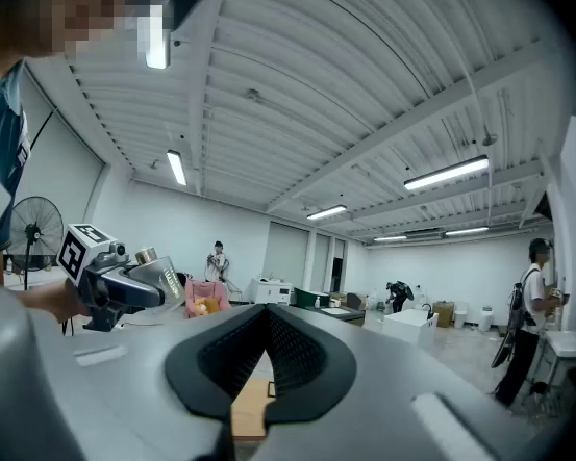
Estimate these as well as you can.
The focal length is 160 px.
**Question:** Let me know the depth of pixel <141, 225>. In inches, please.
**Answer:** 117.1 inches

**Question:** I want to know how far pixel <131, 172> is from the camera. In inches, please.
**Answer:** 108.9 inches

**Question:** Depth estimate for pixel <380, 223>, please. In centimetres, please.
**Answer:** 467.3 centimetres

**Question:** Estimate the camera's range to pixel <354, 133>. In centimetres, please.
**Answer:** 169.3 centimetres

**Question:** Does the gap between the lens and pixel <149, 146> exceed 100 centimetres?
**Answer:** Yes

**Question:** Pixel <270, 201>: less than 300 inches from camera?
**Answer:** Yes

